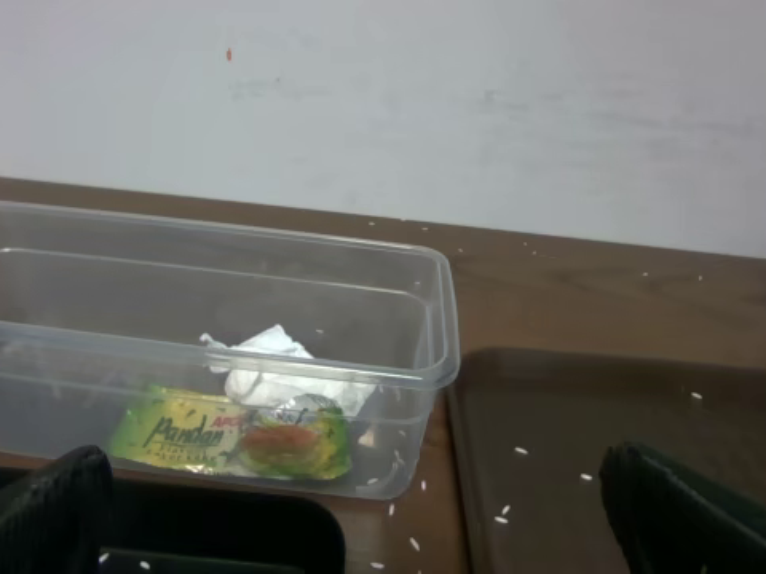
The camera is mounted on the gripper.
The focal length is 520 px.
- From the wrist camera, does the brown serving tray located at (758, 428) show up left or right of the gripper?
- That's right.
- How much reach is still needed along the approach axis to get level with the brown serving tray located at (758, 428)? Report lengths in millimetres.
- 203 mm from the fingertips.
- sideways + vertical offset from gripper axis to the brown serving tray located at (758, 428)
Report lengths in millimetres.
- You'd move 274 mm to the right and 169 mm down.
